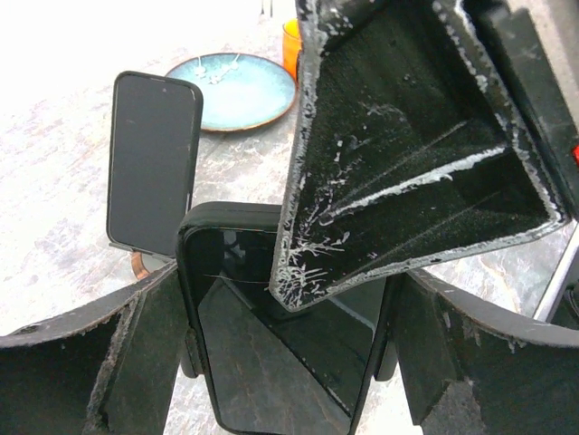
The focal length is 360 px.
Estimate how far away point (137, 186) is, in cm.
30.0
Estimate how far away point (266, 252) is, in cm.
11.3
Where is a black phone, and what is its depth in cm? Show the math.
Position in the image: (286, 372)
Opposite edges: (189, 317), (385, 319)
Apparent span = √((385 − 189)² + (319 − 317)²) = 196 px
True span ≈ 7.2 cm
Depth = focal length × true span ÷ apparent span = 360 × 7.2 ÷ 196 = 13.2 cm
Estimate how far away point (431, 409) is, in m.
0.10
